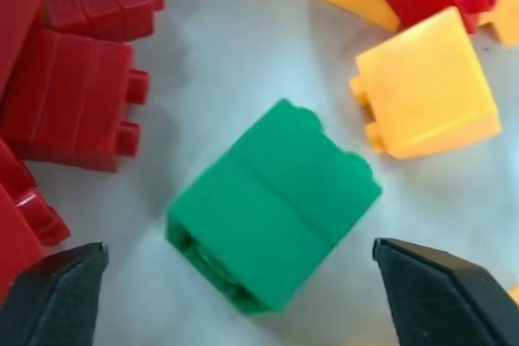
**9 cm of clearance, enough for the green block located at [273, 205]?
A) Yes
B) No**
A) Yes

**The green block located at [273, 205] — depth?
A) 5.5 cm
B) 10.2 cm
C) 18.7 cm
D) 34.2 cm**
B) 10.2 cm

